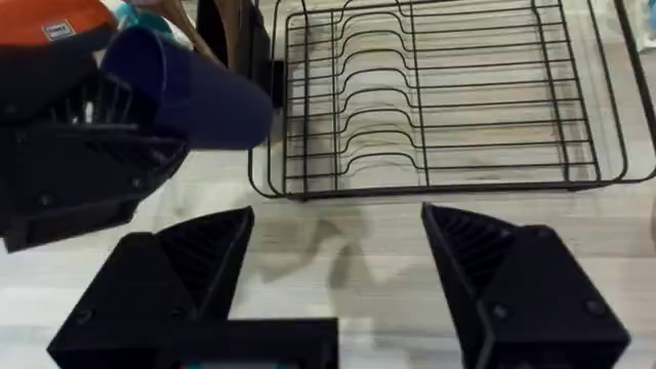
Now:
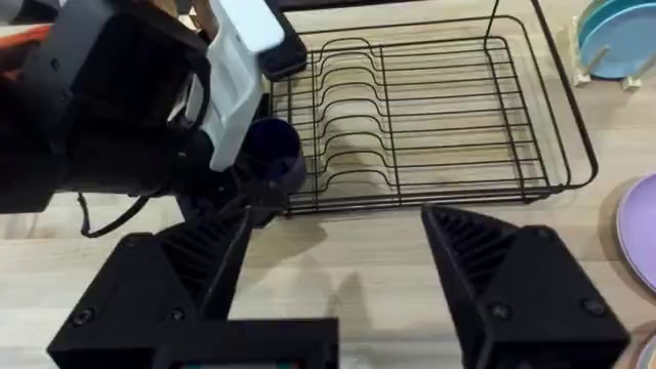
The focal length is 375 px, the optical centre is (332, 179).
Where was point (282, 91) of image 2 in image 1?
[298, 57]
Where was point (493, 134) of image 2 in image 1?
[537, 110]
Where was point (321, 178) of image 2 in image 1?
[341, 159]
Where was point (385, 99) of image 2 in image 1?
[415, 68]
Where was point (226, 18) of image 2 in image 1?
out of view
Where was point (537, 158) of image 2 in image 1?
[587, 139]
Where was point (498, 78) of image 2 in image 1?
[547, 42]
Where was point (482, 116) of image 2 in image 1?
[525, 88]
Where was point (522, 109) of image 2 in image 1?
[573, 80]
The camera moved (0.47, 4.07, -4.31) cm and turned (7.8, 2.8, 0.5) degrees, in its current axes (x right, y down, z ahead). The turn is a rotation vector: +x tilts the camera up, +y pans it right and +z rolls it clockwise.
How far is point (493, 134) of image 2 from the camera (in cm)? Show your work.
Same point in image 1: (537, 110)
Lens distortion: small
With the camera's turn undone = (537, 110) rotated by (-7.8, -2.8, -0.5) degrees = (510, 161)
Shift in y = 161 - 134 = 27 px
Pixels from centre = 161 - 179 = -18 px
Depth = (focal length × move down - pixels from centre × move ahead) / shift = (375 × 4.07 - (-18) × (-4.31)) / 27 = (1526.25 - 77.58) / 27 = 1448.67 / 27 = 53.7 cm
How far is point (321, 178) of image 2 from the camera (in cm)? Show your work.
Same point in image 1: (341, 159)
Lens distortion: small
With the camera's turn undone = (341, 159) rotated by (-7.8, -2.8, -0.5) degrees = (323, 210)
Shift in y = 210 - 178 = 32 px
Pixels from centre = 210 - 179 = 31 px
Depth = (focal length × move down - pixels from centre × move ahead) / shift = (375 × 4.07 - 31 × (-4.31)) / 32 = (1526.25 - (-133.61)) / 32 = 1659.86 / 32 = 51.9 cm
